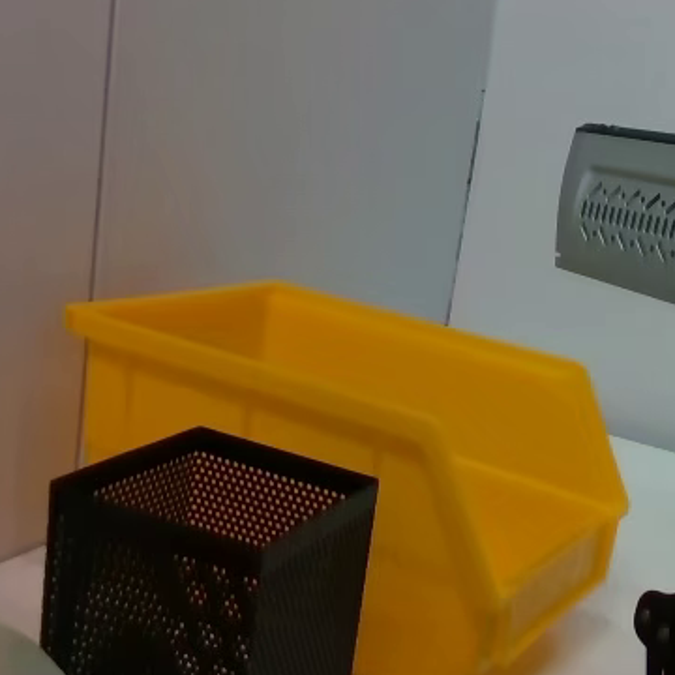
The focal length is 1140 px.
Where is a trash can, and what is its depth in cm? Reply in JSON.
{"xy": [308, 625], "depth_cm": 34.5}
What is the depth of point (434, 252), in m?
0.844
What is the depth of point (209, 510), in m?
0.393
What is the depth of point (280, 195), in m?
0.639
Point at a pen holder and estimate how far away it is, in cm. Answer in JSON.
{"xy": [199, 630], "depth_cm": 32.0}
